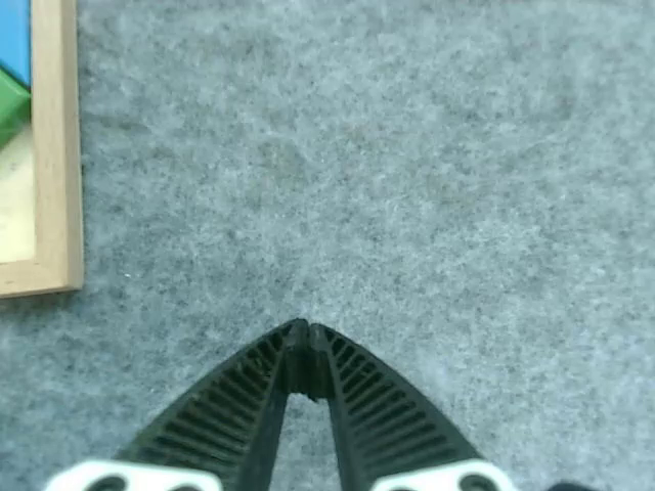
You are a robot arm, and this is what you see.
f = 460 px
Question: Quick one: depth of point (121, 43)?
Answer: Around 14.8cm.

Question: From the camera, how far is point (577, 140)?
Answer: Around 14.3cm.

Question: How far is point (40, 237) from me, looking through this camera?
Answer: Around 13.1cm.

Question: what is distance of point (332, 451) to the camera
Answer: Around 12.9cm.

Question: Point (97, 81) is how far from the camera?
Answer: Around 14.7cm.

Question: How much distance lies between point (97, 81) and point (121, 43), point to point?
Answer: Around 1.5cm.

